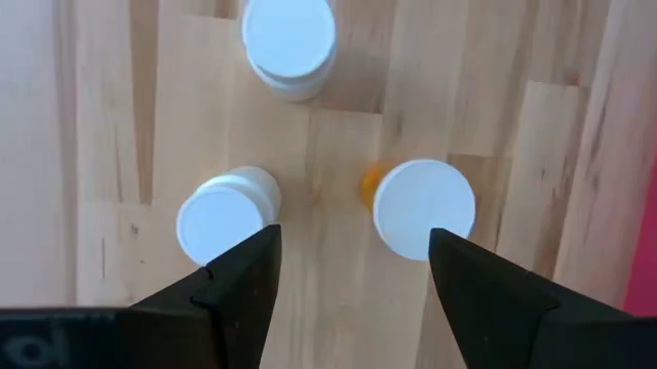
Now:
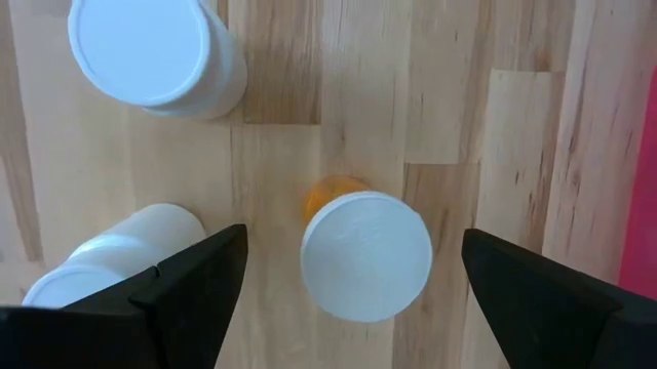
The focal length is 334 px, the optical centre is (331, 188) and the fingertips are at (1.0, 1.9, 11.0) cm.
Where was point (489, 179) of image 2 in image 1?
[518, 173]
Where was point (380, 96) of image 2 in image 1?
[434, 96]
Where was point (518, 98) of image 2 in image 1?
[549, 106]
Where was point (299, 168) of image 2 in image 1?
[361, 149]
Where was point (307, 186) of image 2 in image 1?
[366, 164]
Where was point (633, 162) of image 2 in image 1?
[647, 172]
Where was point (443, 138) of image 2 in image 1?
[482, 135]
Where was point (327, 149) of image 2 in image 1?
[386, 135]
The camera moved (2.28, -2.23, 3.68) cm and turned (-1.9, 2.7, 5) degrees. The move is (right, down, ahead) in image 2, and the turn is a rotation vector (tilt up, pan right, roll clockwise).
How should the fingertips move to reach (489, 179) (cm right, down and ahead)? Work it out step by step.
In image 1: (518, 173)
Lens distortion: small
Corrected for the turn = (518, 173) rotated by (1.9, -2.7, -5) degrees = (496, 147)
Disparity in y = 147 - 179 = -32 px
Pixels from centre = 147 - 188 = -41 px
Depth = (focal length * move down - pixels from centre * move ahead) / disparity = (334 * (-2.23) - (-41) * 3.68) / (-32) = (-744.82 - (-150.88)) / (-32) = -593.94 / (-32) = 18.6 cm
Right of the camera = (x - centre x) * depth / focal length = (489 - 331) * 18.6 / 334 = 8.8 cm
Down from the camera = (y - centre y) * depth / focal length = (179 - 188) * 18.6 / 334 = -0.5 cm
From the fingertips = (right, down, depth) - fingertips = (8.8, -0.5, 18.6) - (1.0, 1.9, 11.0) = (7.8, -2.4, 7.6) cm
Between the fingers? no
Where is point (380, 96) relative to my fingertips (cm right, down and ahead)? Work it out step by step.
In image 1: (434, 96)
Lens distortion: small
Corrected for the turn = (434, 96) rotated by (1.9, -2.7, -5) degrees = (409, 77)
Disparity in x = 409 - 380 = 29 px
Pixels from centre = 409 - 331 = 78 px
Depth = (focal length * move right - pixels from centre * move ahead) / disparity = (334 * 2.28 - 78 * 3.68) / 29 = (761.52 - 287.04) / 29 = 474.48 / 29 = 16.4 cm
Right of the camera = (x - centre x) * depth / focal length = (380 - 331) * 16.4 / 334 = 2.4 cm
Down from the camera = (y - centre y) * depth / focal length = (96 - 188) * 16.4 / 334 = -4.5 cm
From the fingertips = (right, down, depth) - fingertips = (2.4, -4.5, 16.4) - (1.0, 1.9, 11.0) = (1.4, -6.4, 5.4) cm
Between the fingers? no
